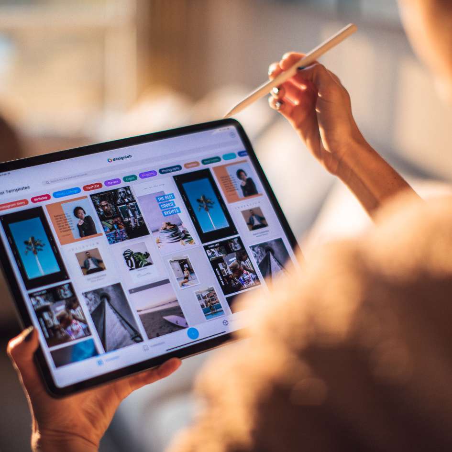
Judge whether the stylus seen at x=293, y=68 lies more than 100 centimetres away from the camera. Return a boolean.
false
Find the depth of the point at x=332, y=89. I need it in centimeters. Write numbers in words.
seventy-nine centimetres
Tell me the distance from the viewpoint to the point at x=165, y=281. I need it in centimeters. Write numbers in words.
seventy-two centimetres
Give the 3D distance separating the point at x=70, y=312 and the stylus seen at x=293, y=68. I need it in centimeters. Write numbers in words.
thirty-three centimetres
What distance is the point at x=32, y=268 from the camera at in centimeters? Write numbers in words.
sixty-nine centimetres
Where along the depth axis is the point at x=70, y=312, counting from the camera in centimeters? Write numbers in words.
sixty-eight centimetres
